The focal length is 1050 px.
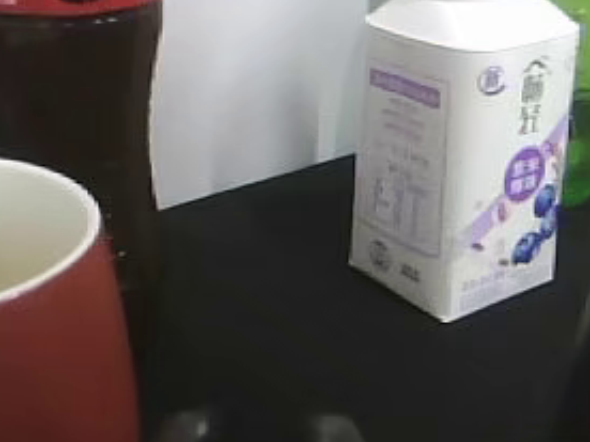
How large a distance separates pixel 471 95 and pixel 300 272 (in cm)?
9.3

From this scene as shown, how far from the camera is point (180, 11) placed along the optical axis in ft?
1.337

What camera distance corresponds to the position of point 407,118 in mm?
343

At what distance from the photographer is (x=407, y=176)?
0.349m

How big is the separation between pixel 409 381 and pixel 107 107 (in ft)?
0.398

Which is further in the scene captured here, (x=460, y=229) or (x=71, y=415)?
(x=460, y=229)

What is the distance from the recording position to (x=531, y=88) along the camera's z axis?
1.107 ft

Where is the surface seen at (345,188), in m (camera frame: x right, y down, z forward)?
(0.021, -0.014, 0.448)

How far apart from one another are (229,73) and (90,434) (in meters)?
0.241

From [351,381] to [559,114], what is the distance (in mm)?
113

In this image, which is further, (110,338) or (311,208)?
(311,208)

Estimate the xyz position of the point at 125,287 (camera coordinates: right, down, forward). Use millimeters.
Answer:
(-50, 20, 309)

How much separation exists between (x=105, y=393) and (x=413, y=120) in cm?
15.9

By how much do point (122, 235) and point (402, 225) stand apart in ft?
0.328

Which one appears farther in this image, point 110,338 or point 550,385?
point 550,385

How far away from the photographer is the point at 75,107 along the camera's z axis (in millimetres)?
284

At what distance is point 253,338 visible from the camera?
1.101 feet

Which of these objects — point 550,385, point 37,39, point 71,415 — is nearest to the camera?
point 71,415

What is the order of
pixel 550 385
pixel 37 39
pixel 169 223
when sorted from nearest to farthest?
1. pixel 37 39
2. pixel 550 385
3. pixel 169 223

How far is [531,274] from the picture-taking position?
372 millimetres

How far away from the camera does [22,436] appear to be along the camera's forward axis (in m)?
0.201

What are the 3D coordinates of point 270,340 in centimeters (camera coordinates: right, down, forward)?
(-0.8, 3.8, 33.5)

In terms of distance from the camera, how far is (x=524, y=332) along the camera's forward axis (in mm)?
349
